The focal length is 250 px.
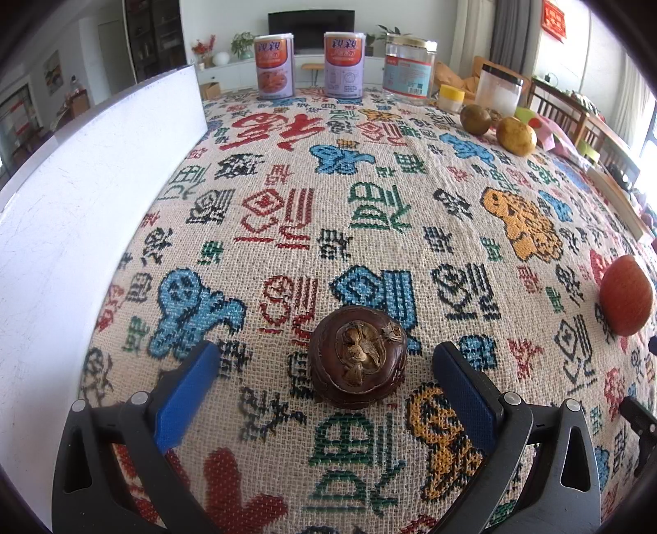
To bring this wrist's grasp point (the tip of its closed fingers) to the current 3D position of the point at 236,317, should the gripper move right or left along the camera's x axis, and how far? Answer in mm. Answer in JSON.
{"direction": "left", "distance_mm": 45}

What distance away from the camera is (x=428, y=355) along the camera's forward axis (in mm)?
110

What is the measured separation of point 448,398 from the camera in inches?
3.42

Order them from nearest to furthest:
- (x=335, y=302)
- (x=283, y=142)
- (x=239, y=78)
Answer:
(x=335, y=302) < (x=283, y=142) < (x=239, y=78)

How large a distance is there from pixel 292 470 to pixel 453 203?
20.4 centimetres

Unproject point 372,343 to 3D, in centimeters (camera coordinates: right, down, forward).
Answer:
(1.8, 2.7, 9.2)

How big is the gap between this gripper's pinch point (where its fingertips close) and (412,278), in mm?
58

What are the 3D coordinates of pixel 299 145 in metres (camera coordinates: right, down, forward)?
(-0.026, -0.126, 0.230)

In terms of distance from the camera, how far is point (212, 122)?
0.958 feet

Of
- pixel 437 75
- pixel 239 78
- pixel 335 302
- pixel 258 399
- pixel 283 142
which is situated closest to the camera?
pixel 258 399

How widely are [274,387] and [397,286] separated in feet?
0.268

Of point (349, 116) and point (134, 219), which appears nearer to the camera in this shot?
point (134, 219)

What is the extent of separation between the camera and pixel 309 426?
0.092m

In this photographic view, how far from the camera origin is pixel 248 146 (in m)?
0.233

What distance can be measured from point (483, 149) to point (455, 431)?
0.321 m

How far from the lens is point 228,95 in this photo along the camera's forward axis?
397 millimetres

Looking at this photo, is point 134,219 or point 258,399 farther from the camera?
point 134,219

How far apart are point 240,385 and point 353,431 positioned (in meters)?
0.054

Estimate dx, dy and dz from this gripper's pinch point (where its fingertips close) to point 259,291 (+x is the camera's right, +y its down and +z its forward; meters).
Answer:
(-0.034, -0.024, 0.001)

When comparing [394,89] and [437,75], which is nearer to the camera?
[394,89]

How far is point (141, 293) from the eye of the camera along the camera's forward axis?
0.129 metres

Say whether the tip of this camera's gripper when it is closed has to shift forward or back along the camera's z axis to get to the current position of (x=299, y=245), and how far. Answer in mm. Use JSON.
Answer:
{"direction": "forward", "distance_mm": 21}

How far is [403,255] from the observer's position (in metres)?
0.146

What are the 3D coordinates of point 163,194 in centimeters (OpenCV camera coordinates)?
(-14.8, -7.0, 19.0)

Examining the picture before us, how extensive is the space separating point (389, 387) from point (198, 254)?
133 millimetres

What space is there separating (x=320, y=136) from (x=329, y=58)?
0.610 ft

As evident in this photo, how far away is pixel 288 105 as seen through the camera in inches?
12.47
